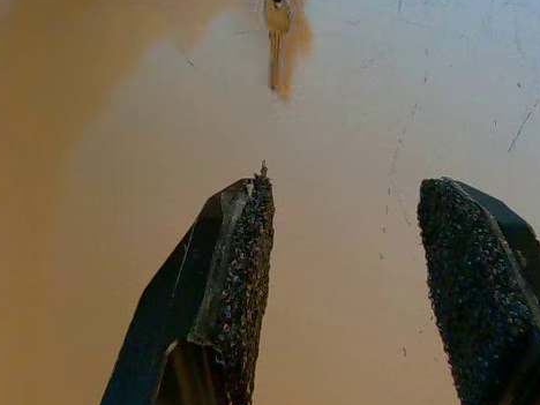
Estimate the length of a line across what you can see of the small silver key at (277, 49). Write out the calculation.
Actual size ≈ 4.6 cm
Edges: (277, 2), (277, 89)
Apparent size = 89 - 2 = 87 px
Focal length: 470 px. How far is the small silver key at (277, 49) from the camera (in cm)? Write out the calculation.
Depth = focal length * actual size / apparent size = 470 * 4.6 / 87 = 24.9 cm
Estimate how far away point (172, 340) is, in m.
0.065
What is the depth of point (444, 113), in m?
0.227
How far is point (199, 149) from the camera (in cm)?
29.0
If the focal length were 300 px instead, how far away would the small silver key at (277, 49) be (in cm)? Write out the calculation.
Depth = focal length * actual size / apparent size = 300 * 4.6 / 87 = 15.9 cm
